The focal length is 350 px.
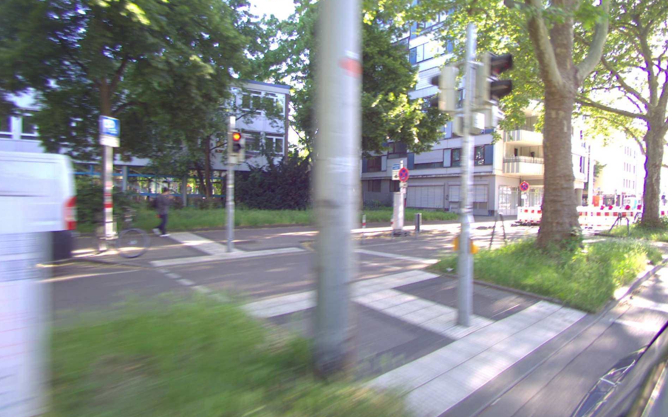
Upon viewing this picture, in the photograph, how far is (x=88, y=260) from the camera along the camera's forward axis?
7874 mm

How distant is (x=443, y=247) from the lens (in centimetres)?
1055

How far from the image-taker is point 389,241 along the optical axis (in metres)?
12.5

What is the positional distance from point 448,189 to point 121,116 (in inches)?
1128

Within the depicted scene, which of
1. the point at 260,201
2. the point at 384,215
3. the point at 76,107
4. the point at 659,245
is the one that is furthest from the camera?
the point at 260,201

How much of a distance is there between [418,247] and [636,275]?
16.4 ft

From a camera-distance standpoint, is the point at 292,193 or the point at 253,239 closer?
the point at 253,239

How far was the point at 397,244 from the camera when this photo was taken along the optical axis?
11.3 meters

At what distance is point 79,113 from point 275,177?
44.0 ft

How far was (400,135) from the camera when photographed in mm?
20545

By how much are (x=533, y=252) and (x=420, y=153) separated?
101ft

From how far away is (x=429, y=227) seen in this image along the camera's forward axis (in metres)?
17.6

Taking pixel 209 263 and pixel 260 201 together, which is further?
pixel 260 201

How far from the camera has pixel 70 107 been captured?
45.4ft

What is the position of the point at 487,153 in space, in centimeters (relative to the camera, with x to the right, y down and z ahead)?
(1392, -479, 3201)

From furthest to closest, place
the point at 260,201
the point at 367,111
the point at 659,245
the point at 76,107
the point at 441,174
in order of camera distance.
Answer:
1. the point at 441,174
2. the point at 260,201
3. the point at 76,107
4. the point at 659,245
5. the point at 367,111

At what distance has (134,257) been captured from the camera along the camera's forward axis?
8092 mm

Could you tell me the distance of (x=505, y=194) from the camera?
32.4 meters

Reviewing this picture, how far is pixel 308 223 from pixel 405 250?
7708 millimetres

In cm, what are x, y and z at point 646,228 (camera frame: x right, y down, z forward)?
(1400, 86, 1593)

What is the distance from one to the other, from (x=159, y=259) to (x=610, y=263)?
938cm

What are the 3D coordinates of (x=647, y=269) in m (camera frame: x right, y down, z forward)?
(6.49, 1.21, 7.40)

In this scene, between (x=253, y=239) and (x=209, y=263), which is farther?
(x=253, y=239)
